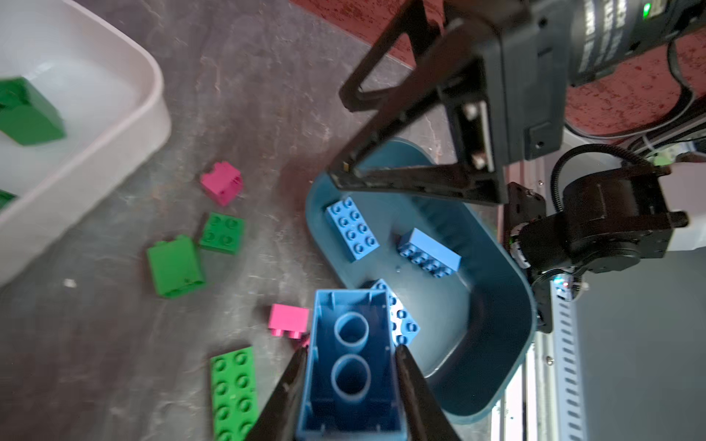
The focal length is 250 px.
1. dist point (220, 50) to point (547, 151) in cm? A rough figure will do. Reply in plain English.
Looks like 39 cm.
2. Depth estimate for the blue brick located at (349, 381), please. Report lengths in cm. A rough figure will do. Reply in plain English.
About 9 cm.
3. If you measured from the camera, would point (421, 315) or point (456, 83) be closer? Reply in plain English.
Point (456, 83).
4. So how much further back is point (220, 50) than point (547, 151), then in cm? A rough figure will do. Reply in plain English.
by 23 cm
